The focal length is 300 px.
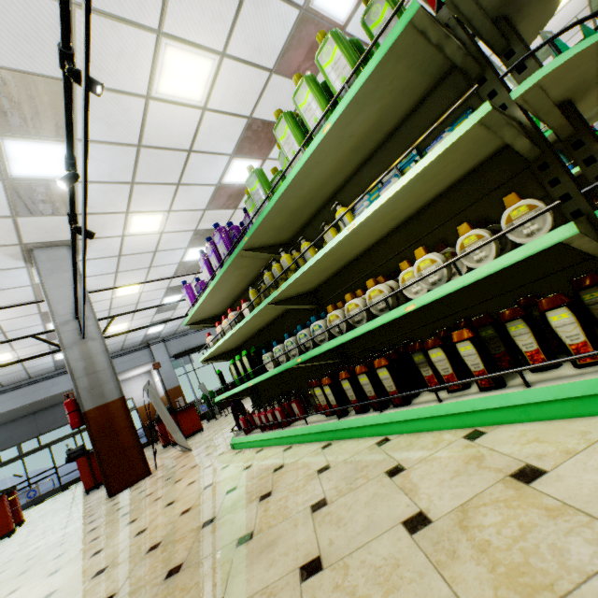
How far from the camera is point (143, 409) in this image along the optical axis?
1742 cm

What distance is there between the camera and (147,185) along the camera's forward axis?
19.2ft

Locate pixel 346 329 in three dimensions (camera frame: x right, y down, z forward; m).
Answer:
(0.35, 0.23, 2.22)

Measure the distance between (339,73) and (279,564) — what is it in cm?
253

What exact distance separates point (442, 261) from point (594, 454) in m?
0.97

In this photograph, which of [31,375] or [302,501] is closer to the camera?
[302,501]

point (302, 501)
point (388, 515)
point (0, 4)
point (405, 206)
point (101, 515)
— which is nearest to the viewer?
point (388, 515)

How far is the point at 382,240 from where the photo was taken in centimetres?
241

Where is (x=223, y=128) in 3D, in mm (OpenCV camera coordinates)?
(-1364, -3092, 5422)

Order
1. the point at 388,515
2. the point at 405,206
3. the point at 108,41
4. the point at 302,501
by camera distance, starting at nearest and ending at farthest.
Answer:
the point at 388,515 → the point at 302,501 → the point at 405,206 → the point at 108,41

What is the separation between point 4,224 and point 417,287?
686 centimetres

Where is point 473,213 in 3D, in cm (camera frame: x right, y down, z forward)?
(111, -54, 190)

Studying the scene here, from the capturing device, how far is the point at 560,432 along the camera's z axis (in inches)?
48.5

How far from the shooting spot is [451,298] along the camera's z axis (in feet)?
6.95

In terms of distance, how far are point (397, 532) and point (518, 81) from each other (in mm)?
2226

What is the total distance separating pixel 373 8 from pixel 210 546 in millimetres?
3213

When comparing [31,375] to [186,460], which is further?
[31,375]

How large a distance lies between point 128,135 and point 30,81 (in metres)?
1.28

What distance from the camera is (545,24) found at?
1811 mm

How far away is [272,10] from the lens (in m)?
4.01

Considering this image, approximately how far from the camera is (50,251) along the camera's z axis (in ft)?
20.3

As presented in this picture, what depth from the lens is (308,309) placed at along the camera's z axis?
325 centimetres

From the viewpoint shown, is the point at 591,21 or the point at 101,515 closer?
the point at 101,515
